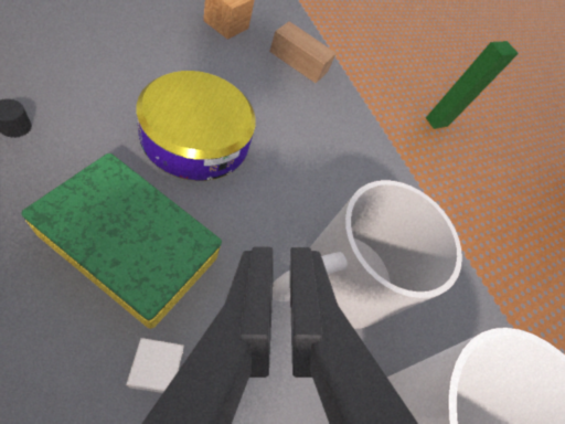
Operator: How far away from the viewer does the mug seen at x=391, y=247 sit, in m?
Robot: About 0.26 m from the camera.
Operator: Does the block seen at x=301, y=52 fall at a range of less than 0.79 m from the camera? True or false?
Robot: true
